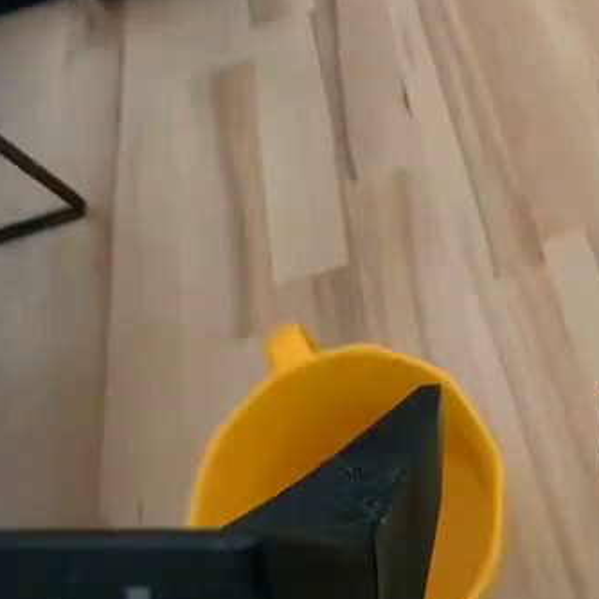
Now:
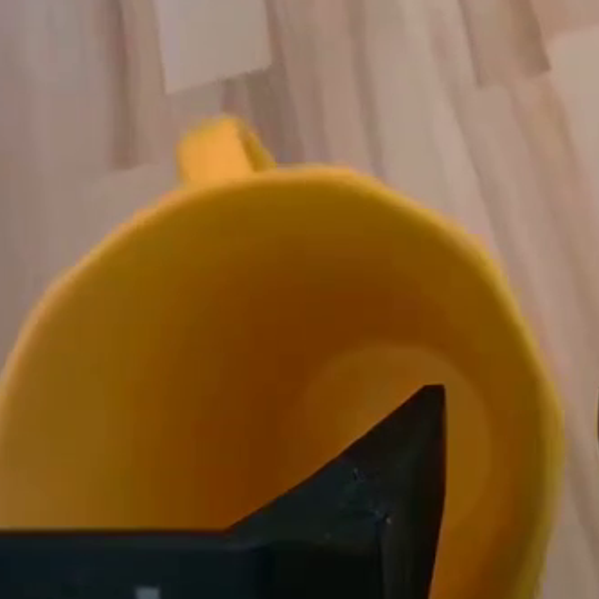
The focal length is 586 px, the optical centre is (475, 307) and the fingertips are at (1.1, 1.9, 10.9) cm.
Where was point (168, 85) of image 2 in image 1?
[275, 278]
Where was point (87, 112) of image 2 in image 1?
[218, 298]
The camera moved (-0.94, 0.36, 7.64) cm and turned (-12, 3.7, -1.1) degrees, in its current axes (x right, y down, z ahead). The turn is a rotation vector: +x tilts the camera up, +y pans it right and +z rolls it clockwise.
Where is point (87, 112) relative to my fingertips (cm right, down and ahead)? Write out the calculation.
Same point in image 1: (218, 298)
Lens distortion: small
Corrected for the turn = (218, 298) rotated by (12, -3.7, 1.1) degrees = (165, 165)
Parallax in x = 165 - 87 = 78 px
Pixels from centre = 165 - 475 = -310 px
Depth = (focal length × move right - pixels from centre × move ahead) / parallax = (586 × (-0.94) - (-310) × 7.64) / 78 = (-550.84 - (-2368.4)) / 78 = 1817.56 / 78 = 23.3 cm
Right of the camera ≈ -15.6 cm
Down from the camera ≈ -7.9 cm
Offset = (right, down, depth) - fingertips = (-15.6, -7.9, 23.3) - (1.1, 1.9, 10.9) = (-16.7, -9.8, 12.4) cm
Between the fingers? no
